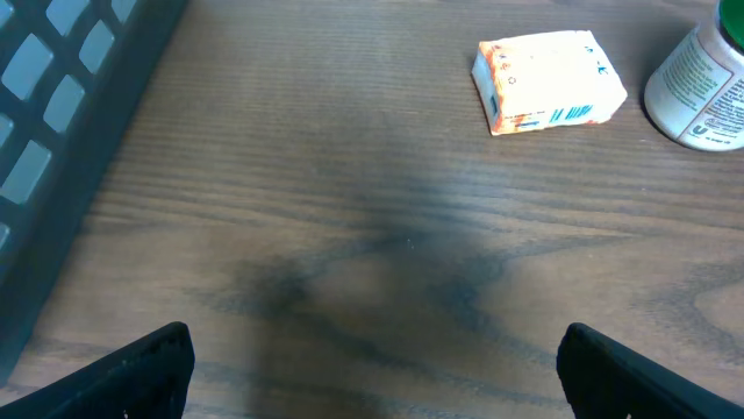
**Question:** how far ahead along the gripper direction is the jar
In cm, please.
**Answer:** 14.1 centimeters.

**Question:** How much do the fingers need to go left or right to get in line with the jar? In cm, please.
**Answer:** Right 17.6 centimeters.

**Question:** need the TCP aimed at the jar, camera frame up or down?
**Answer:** Up.

